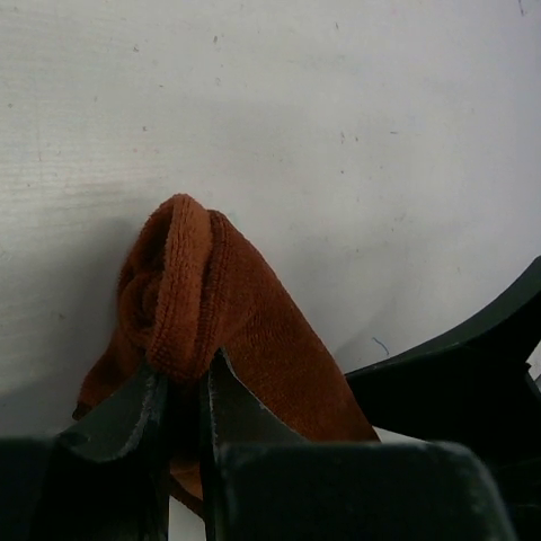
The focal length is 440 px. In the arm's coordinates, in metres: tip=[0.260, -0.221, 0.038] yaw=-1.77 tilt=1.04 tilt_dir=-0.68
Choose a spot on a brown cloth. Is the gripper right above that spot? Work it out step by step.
Brown cloth: pixel (198, 293)
Where the gripper would land: (146, 338)
Offset right in the image ≈ -0.014 m (as if seen from straight overhead; perspective puts the point's pixel right of the landing spot)
Offset up in the image ≈ 0.018 m
Image right, in the arm's axes = (cos(yaw), sin(yaw)) = (cos(-1.77), sin(-1.77)) = (-0.198, -0.980)
Image up, in the arm's axes = (-sin(yaw), cos(yaw)) = (0.980, -0.198)
Move = offset right × image right + offset up × image up = -0.014 × (-0.198, -0.980) + 0.018 × (0.980, -0.198) = (0.020, 0.010) m
Goal = tip + move = (0.260, -0.221) + (0.020, 0.010) = (0.280, -0.211) m
Distance to move = √(0.020² + 0.010²) = 0.022 m
Lined up (within 0.02 m)? 0.022 ≥ 0.02, so no
